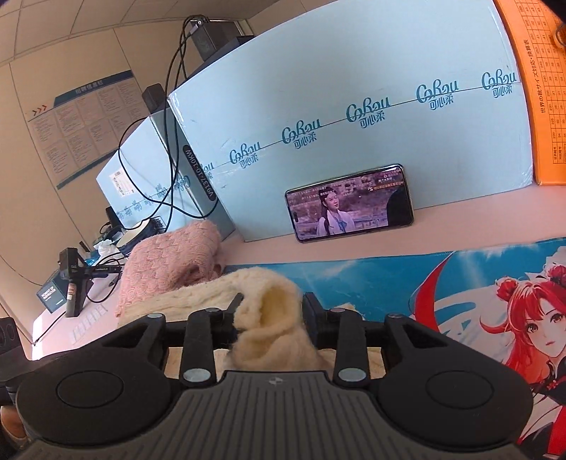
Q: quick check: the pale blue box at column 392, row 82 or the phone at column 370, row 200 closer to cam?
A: the pale blue box
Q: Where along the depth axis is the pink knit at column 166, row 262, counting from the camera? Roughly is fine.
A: 36 centimeters
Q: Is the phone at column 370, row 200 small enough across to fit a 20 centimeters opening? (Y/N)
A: Y
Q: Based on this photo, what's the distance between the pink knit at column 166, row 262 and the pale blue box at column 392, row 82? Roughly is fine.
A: 38 centimeters
